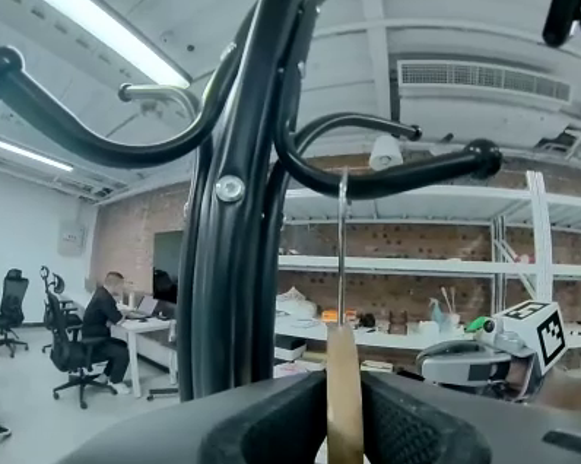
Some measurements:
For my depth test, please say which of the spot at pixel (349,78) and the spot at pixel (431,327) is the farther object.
It would be the spot at pixel (349,78).
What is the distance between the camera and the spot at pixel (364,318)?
1.25 metres or so.
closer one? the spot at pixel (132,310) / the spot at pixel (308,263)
Pretty sure it's the spot at pixel (308,263).
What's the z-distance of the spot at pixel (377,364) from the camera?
The depth is 1.26 metres.
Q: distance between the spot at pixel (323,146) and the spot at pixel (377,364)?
Around 2.02 metres.
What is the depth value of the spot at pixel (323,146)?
That's 2.19 metres.
